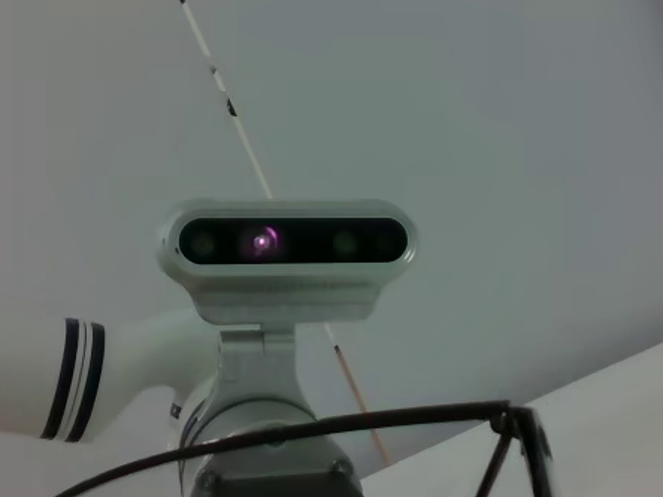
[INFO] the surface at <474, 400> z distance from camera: 77.0 cm
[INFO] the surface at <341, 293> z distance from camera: 32.0 cm
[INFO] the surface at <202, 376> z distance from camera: 37.2 cm
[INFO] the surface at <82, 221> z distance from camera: 67.3 cm
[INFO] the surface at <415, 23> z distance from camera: 69.0 cm
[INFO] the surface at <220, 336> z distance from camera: 33.0 cm
